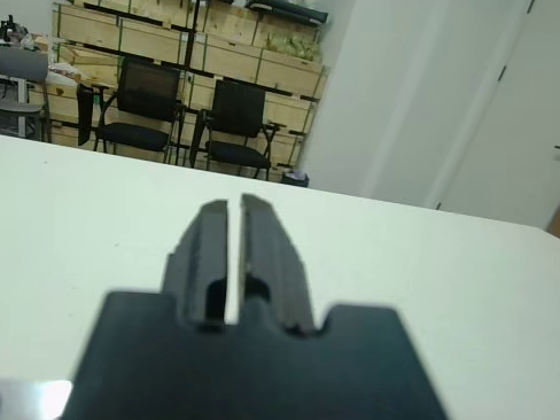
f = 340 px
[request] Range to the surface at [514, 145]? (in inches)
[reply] 92.7 in
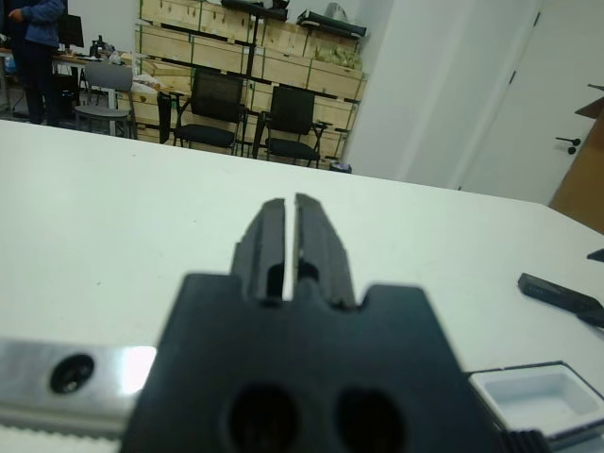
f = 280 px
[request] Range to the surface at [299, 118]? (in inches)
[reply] 100.3 in
